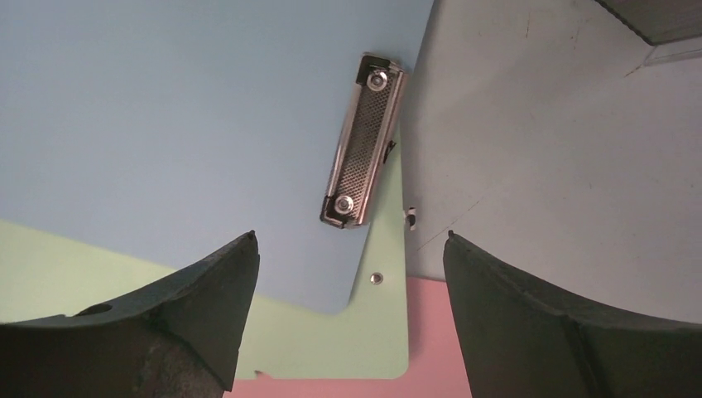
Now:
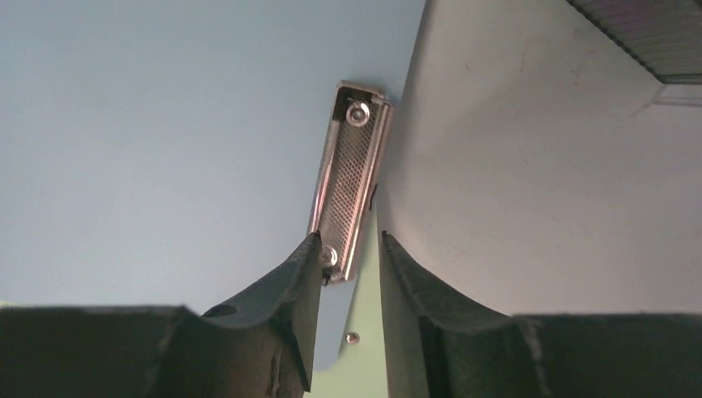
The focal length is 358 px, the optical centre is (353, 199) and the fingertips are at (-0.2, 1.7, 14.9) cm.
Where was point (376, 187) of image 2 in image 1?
[391, 143]
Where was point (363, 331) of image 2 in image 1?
[385, 271]
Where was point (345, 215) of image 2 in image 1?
[362, 168]
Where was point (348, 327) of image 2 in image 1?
[363, 268]
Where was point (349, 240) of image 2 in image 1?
[365, 190]
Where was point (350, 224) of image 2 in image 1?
[366, 176]
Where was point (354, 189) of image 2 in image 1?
[371, 145]
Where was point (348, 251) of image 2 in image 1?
[363, 201]
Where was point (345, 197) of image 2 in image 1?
[363, 152]
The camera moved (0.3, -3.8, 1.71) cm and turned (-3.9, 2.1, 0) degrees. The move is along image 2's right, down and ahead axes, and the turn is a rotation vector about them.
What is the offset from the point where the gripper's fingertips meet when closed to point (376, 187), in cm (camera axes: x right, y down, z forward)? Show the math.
In image 1: (391, 143)
Lens distortion: small
With the camera's turn undone = (391, 143) rotated by (3.9, -2.1, 0) degrees = (378, 118)
Shift in y = 118 - 187 = -69 px
Pixels from centre = 118 - 199 = -81 px
Depth = (focal length × move down - pixels from centre × move ahead) / shift = (358 × (-3.8) - (-81) × 1.71) / (-69) = (-1360.4 - (-138.51)) / (-69) = -1221.89 / (-69) = 17.7 cm
Right of the camera = (x - centre x) × depth / focal length = (376 - 353) × 17.7 / 358 = 1.1 cm
Down from the camera = (y - centre y) × depth / focal length = (187 - 199) × 17.7 / 358 = -0.6 cm
From the fingertips = (right, down, depth) - fingertips = (1.1, -0.6, 17.7) - (-0.2, 1.7, 14.9) = (1.3, -2.3, 2.8) cm
Would closing now pinch that exact spot? no
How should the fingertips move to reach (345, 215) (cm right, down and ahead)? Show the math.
In image 1: (362, 168)
Lens distortion: small
With the camera's turn undone = (362, 168) rotated by (3.9, -2.1, 0) degrees = (349, 143)
Shift in y = 143 - 215 = -72 px
Pixels from centre = 143 - 199 = -56 px
Depth = (focal length × move down - pixels from centre × move ahead) / shift = (358 × (-3.8) - (-56) × 1.71) / (-72) = (-1360.4 - (-95.76)) / (-72) = -1264.64 / (-72) = 17.6 cm
Right of the camera = (x - centre x) × depth / focal length = (345 - 353) × 17.6 / 358 = -0.4 cm
Down from the camera = (y - centre y) × depth / focal length = (215 - 199) × 17.6 / 358 = 0.8 cm
From the fingertips = (right, down, depth) - fingertips = (-0.4, 0.8, 17.6) - (-0.2, 1.7, 14.9) = (-0.2, -0.9, 2.7) cm
Would closing now pinch that exact spot? no
